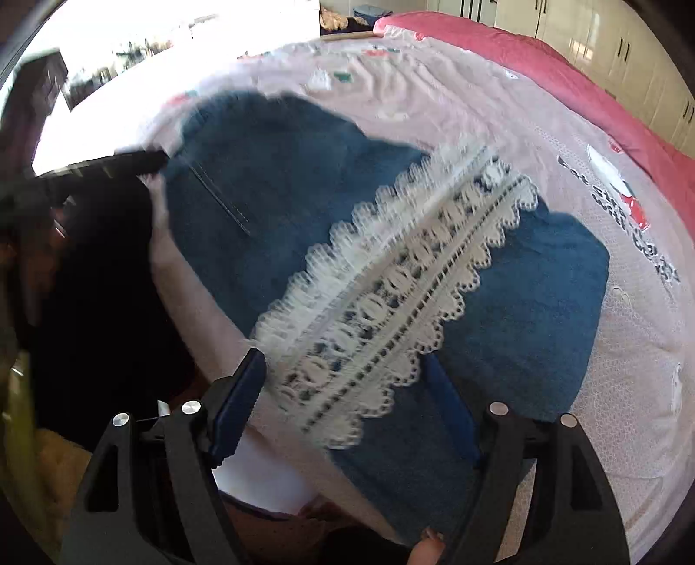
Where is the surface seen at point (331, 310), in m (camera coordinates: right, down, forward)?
(-0.006, 0.011, 0.122)

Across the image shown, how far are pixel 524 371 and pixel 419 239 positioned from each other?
0.089m

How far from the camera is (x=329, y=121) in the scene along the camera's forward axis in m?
0.189

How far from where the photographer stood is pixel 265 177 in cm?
16.4

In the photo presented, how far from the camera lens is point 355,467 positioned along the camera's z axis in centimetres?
9.8

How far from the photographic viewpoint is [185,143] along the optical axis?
6.12 inches

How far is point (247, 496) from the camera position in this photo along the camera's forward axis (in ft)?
1.372

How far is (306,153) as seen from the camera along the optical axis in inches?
6.92

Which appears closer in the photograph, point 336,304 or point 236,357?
point 336,304

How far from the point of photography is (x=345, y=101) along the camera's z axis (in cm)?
27.9

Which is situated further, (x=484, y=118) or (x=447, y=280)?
(x=484, y=118)

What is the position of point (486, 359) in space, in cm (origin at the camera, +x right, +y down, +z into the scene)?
(6.8, 3.5, 11.3)

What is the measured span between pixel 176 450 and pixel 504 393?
0.443 feet

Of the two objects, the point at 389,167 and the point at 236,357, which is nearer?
the point at 236,357

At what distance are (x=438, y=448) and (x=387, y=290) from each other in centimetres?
7.7

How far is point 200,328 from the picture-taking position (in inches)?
6.45

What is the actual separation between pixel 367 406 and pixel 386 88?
1.272 feet

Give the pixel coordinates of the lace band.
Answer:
[390,304]
